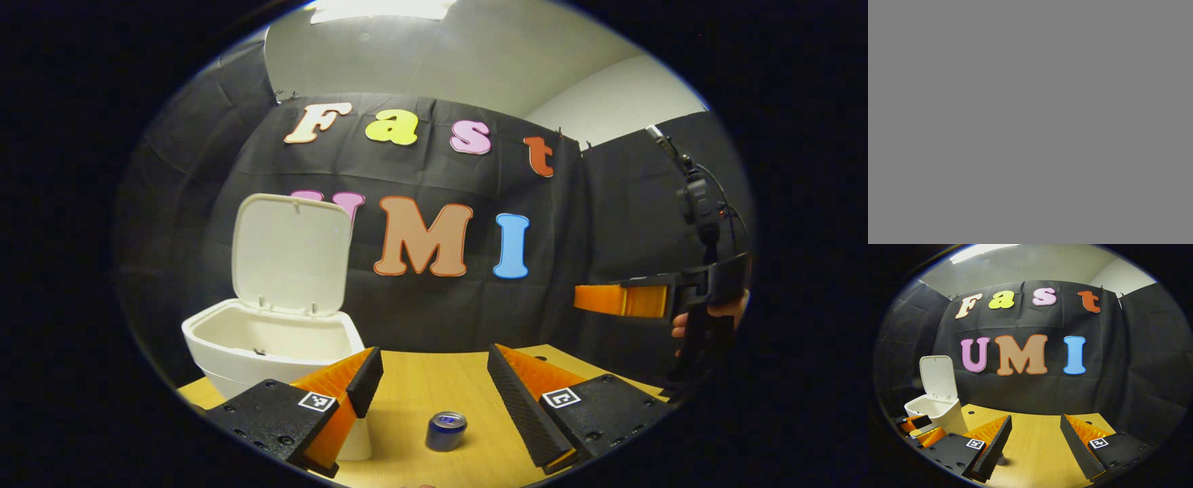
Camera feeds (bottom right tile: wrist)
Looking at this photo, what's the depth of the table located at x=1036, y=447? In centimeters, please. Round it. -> 40 centimeters, roughly.
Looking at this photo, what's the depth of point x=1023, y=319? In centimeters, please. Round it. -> 77 centimeters, roughly.
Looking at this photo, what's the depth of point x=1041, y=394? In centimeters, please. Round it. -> 76 centimeters, roughly.
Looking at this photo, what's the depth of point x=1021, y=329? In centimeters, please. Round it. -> 77 centimeters, roughly.
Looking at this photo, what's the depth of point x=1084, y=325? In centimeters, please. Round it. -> 72 centimeters, roughly.
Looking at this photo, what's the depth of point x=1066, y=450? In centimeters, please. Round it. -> 35 centimeters, roughly.
